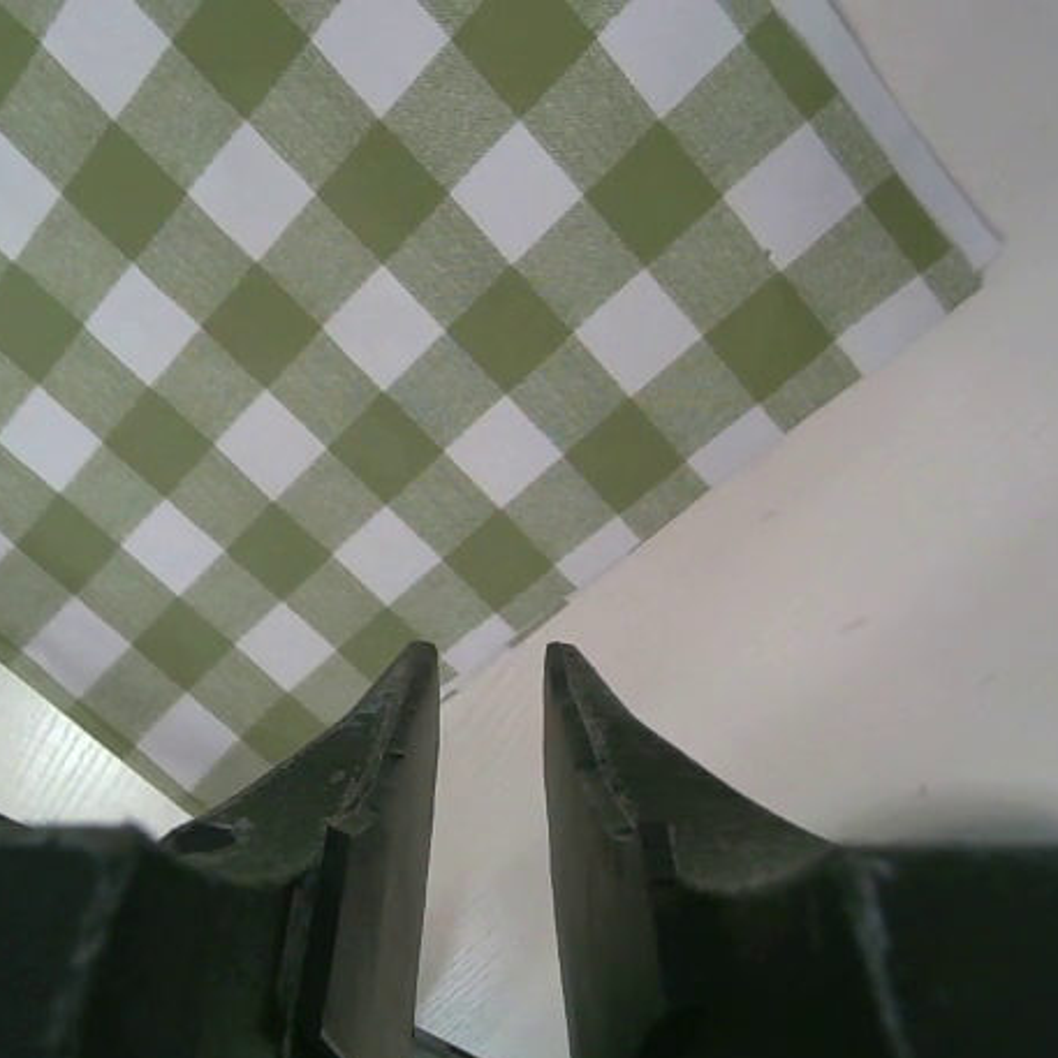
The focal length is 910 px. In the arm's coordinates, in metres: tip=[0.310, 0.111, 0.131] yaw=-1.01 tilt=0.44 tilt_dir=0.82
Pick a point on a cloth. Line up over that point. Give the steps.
Cloth: pixel (237, 346)
Where the gripper would land: (537, 426)
Gap right in the image ~ -0.084 m
Gap up in the image ~ 0.020 m
Image right, in the arm's axes = (cos(yaw), sin(yaw)) = (cos(-1.01), sin(-1.01)) = (0.532, -0.847)
Image up, in the arm's axes = (-sin(yaw), cos(yaw)) = (0.847, 0.532)
Move = gap right * image right + gap up * image up = -0.084 * (0.532, -0.847) + 0.020 * (0.847, 0.532) = (-0.028, 0.082) m
Target = tip + move = (0.310, 0.111) + (-0.028, 0.082) = (0.282, 0.193) m
Distance to move = sqrt((-0.028)**2 + 0.082**2) = 0.087 m
Lined up before moving (within 0.02 m)? 0.087 >= 0.02, so no
